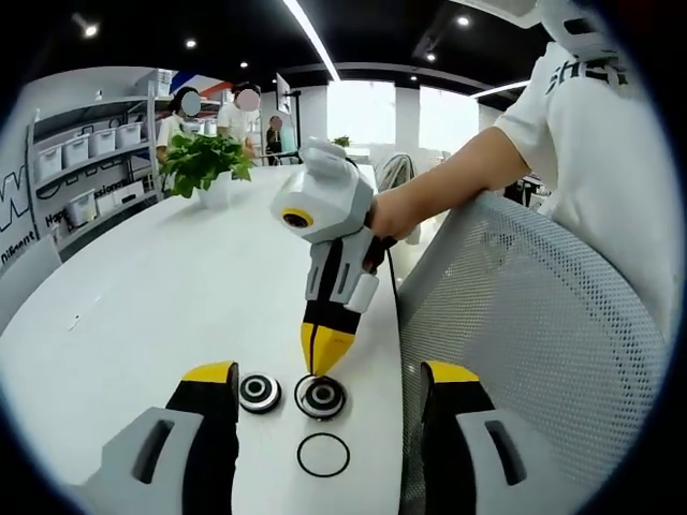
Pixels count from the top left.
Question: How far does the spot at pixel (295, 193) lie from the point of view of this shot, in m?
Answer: approximately 0.166 m

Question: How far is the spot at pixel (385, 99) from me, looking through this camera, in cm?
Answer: approximately 444.8 cm

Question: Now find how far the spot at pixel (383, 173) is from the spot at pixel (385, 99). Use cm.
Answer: approximately 508.2 cm

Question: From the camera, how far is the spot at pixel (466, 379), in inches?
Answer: approximately 3.2 in

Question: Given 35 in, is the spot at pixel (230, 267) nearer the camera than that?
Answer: yep

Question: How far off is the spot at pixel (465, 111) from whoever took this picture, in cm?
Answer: approximately 420.6 cm

